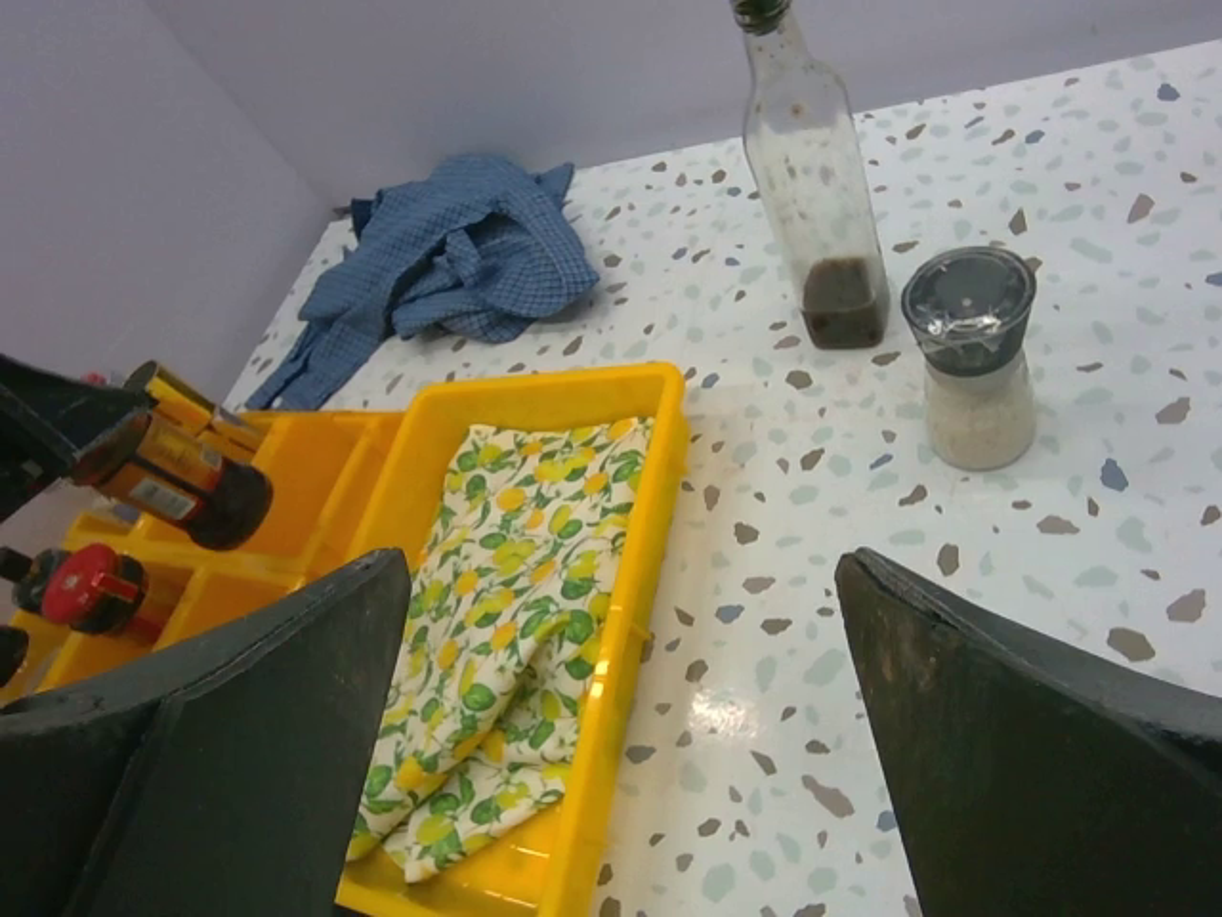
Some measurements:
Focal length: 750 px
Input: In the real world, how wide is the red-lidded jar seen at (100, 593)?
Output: 2.4 inches
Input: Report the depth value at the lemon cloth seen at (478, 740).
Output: 18.5 inches
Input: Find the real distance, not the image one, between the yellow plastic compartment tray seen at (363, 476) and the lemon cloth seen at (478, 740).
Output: 9.5 inches
